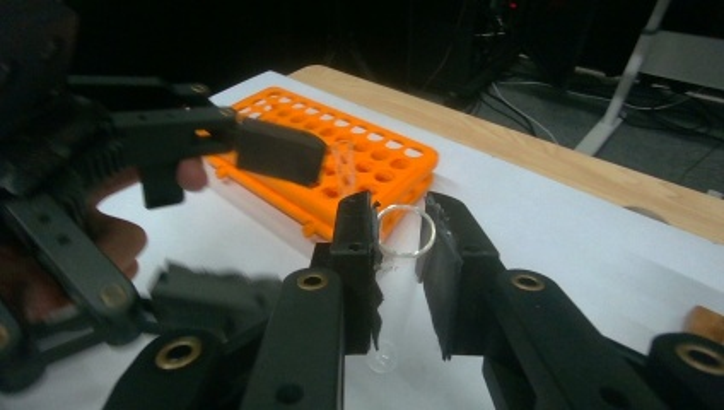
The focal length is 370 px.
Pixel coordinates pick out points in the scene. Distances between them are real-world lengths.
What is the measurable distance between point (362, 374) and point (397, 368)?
23 mm

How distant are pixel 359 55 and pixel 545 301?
166.3 cm

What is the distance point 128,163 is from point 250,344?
0.385ft

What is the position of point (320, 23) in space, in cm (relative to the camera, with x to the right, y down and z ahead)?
(-16.9, -74.5, 152.0)

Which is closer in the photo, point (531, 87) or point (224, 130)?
point (224, 130)

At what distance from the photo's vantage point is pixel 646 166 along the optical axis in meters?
1.356

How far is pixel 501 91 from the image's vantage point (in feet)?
6.041

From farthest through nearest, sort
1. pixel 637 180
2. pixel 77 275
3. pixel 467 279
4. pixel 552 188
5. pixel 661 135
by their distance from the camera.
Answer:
pixel 661 135 > pixel 637 180 > pixel 552 188 > pixel 77 275 > pixel 467 279

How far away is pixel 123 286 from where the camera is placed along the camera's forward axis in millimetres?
100

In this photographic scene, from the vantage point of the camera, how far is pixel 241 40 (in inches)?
47.45

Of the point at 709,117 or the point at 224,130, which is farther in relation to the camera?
the point at 709,117

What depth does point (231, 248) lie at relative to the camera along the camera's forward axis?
1.088ft

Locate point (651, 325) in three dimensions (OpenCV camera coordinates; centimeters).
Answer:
(20.4, 8.5, 25.8)

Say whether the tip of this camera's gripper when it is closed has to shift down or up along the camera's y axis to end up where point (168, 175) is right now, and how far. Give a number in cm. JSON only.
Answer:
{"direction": "up", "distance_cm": 1.9}

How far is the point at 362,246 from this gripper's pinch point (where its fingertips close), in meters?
0.035

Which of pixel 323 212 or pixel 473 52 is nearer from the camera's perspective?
pixel 323 212

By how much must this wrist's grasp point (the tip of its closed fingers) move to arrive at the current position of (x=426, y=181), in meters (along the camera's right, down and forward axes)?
(0.053, -0.028, 0.242)

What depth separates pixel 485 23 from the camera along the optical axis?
168.9cm

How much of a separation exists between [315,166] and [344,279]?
102 millimetres

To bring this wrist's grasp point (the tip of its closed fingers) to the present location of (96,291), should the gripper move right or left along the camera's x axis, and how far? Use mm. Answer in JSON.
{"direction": "left", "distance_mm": 77}

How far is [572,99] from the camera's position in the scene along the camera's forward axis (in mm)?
1735

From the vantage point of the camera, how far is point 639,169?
1343mm

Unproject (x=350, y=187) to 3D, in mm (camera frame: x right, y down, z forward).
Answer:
(-8, -13, 280)

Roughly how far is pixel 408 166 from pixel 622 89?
1.485 meters

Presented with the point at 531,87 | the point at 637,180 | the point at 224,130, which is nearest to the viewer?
the point at 224,130

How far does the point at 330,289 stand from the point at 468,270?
0.027 meters

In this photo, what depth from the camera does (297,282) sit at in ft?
0.232
